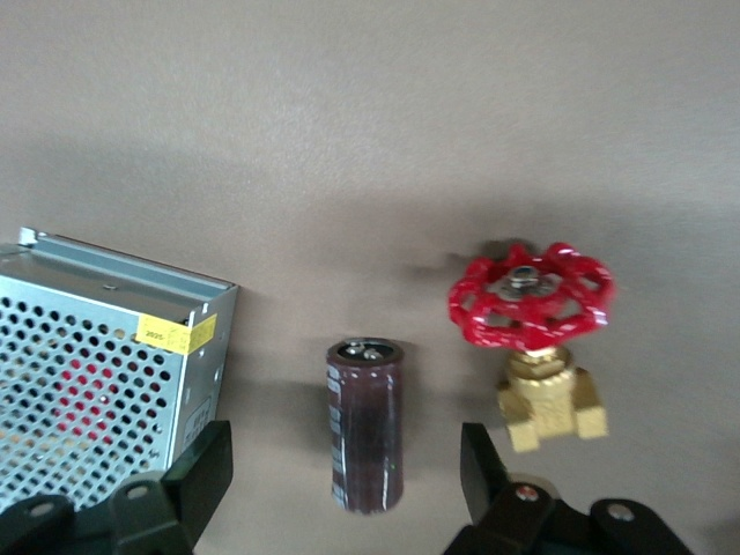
Question: Do I correct left or right to get aligned with the valve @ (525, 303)? Tell me briefly.
Answer: The answer is right.

Question: Report fingertip-to-capacitor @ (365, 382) range. Tell me briefly.
Answer: Roughly 0.026 meters.

Question: Identify whether the end effector should move up or down in the wrist image to point at the valve. Tell me briefly.
Answer: Up in the wrist-cam view.

